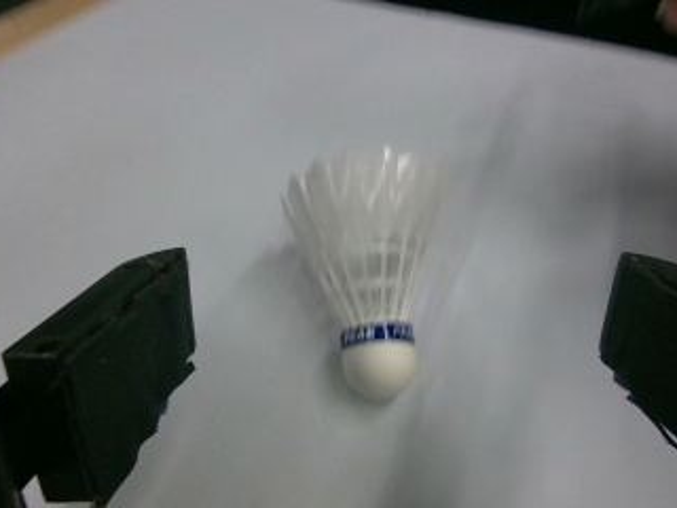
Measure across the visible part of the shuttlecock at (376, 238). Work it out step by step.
Actual size: about 7.2 cm
Opposite edges: (347, 155), (416, 349)
Size in the image = sqrt((416 - 347)^2 + (349 - 155)^2) = 206 px
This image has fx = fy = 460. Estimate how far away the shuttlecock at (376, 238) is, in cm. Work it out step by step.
Depth = focal length * actual size / size in the image = 460 * 7.2 / 206 = 16.1 cm
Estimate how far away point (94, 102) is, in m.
0.281
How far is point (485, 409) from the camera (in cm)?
16.2
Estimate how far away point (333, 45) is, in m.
0.335
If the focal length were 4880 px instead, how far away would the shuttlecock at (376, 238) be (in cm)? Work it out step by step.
Depth = focal length * actual size / size in the image = 4880 * 7.2 / 206 = 170.6 cm
